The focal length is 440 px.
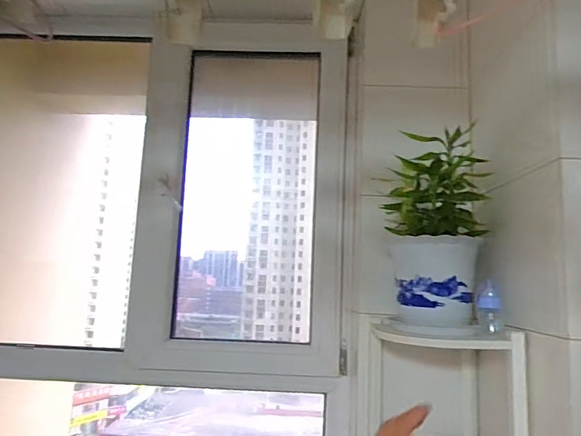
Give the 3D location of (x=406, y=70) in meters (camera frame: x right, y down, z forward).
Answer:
(0.312, -0.396, 1.186)

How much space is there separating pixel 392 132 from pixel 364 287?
1.395ft

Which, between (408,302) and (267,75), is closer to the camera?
(408,302)

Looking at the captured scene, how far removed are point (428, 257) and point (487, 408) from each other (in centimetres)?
41.4

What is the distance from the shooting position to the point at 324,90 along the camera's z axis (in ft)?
4.36

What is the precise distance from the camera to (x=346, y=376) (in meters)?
1.18

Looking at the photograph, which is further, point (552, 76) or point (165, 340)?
point (165, 340)

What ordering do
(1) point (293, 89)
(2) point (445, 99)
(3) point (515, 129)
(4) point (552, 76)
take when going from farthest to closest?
(1) point (293, 89) > (2) point (445, 99) > (3) point (515, 129) > (4) point (552, 76)

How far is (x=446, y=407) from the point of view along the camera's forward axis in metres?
1.06

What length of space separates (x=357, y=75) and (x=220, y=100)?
447 mm

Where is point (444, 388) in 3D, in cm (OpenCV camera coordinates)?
(36.9, 40.9, 106.1)

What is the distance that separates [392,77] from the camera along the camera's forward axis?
1.19m

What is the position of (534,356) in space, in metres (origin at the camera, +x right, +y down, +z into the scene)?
(0.456, 0.258, 0.827)

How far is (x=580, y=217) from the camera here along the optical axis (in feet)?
2.43

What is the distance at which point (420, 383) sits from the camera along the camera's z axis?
1.07 meters

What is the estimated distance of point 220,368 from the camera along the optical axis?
4.645 feet

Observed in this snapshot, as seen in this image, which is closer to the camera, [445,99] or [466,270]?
[466,270]

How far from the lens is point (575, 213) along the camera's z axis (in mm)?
742

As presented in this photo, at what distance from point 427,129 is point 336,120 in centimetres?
26.4

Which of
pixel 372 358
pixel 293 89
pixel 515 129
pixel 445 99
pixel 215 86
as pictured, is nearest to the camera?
pixel 515 129

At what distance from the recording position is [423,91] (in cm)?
119.9

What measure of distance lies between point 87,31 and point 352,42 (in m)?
0.99

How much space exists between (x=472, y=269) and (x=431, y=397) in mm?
355
